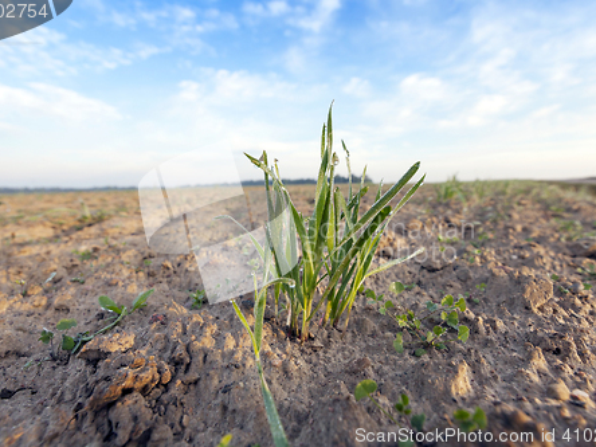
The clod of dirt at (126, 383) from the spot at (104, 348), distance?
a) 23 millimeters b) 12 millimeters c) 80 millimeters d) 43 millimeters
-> d
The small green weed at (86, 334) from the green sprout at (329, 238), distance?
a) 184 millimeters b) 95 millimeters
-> a
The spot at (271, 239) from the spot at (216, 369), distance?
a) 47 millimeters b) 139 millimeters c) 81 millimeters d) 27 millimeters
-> c
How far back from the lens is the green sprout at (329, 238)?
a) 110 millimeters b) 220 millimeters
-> b
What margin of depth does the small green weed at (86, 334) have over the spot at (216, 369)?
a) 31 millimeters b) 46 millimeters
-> b
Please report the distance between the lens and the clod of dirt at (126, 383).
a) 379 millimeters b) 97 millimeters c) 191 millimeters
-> c
